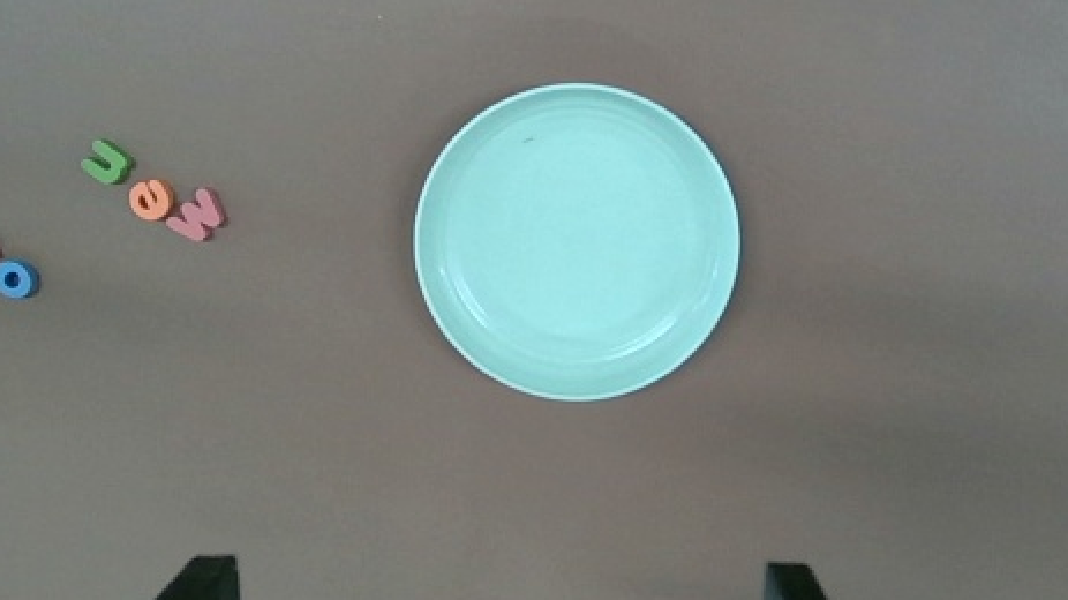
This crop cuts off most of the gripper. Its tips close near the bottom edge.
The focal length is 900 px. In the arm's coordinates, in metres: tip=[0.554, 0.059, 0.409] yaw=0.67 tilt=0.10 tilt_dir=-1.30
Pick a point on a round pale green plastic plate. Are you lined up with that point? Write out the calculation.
Round pale green plastic plate: pixel (575, 225)
Spot straight below the gripper: (569, 219)
Error right in the picture ≈ 0.004 m
Error up in the picture ≈ -0.003 m
Picture right, in the arm's axes = (cos(yaw), sin(yaw)) = (cos(0.67), sin(0.67)) = (0.784, 0.621)
Picture up, in the arm's axes = (-sin(yaw), cos(yaw)) = (-0.621, 0.784)
Move = error right · picture right + error up · picture up = 0.004 · (0.784, 0.621) + (-0.003) · (-0.621, 0.784) = (0.005, 0.000) m
Goal = tip + move = (0.554, 0.059) + (0.005, 0.000) = (0.559, 0.059) m
Length of the move = √(0.005² + 0.000²) = 0.005 m
Lined up (within 0.02 m)? 0.005 < 0.02, so yes
